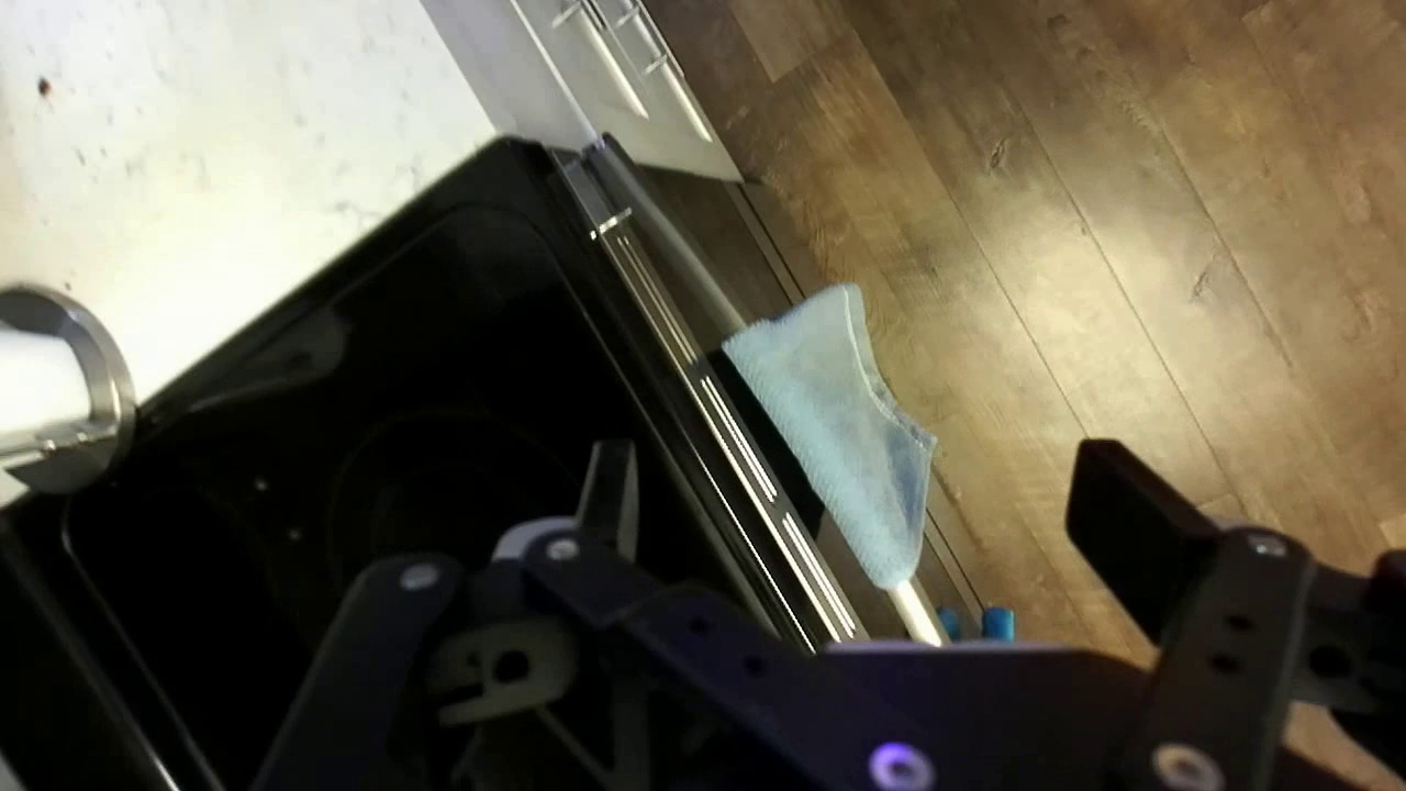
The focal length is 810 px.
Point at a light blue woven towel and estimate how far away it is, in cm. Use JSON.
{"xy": [803, 353], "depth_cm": 61.0}
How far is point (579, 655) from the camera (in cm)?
11.4
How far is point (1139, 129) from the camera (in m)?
1.204
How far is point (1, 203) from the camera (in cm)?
64.5
